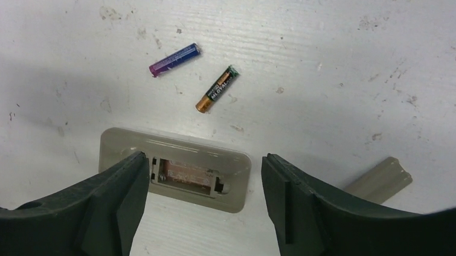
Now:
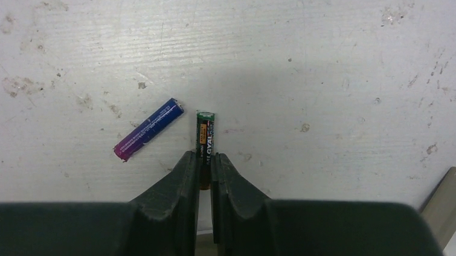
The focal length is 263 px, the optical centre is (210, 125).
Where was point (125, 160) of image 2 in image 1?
[155, 76]
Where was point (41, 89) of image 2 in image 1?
[120, 18]
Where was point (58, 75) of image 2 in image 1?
[132, 12]
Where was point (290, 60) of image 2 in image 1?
[281, 38]
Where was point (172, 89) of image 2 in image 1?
[197, 38]
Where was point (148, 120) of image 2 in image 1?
[175, 53]
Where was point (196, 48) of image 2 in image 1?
[220, 14]
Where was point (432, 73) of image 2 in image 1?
[391, 76]
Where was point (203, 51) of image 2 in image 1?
[224, 18]
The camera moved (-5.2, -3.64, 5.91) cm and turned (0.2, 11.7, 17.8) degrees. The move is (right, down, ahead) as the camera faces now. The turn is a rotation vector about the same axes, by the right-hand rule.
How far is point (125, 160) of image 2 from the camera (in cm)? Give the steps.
In image 1: (155, 76)
Lens distortion: small
With the camera's turn undone = (155, 76) rotated by (-0.2, -11.7, -17.8) degrees = (83, 103)
Shift in y = 103 - 160 = -57 px
Pixels from centre = 103 - 125 = -22 px
Depth = (focal length * move down - pixels from centre * move ahead) / shift = (263 * (-3.64) - (-22) * 5.91) / (-57) = (-957.32 - (-130.02)) / (-57) = -827.3 / (-57) = 14.5 cm
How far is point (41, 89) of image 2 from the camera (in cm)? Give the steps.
In image 1: (120, 18)
Lens distortion: small
With the camera's turn undone = (120, 18) rotated by (-0.2, -11.7, -17.8) degrees = (22, 52)
Shift in y = 52 - 89 = -37 px
Pixels from centre = 52 - 125 = -73 px
Depth = (focal length * move down - pixels from centre * move ahead) / shift = (263 * (-3.64) - (-73) * 5.91) / (-37) = (-957.32 - (-431.43)) / (-37) = -525.89 / (-37) = 14.2 cm
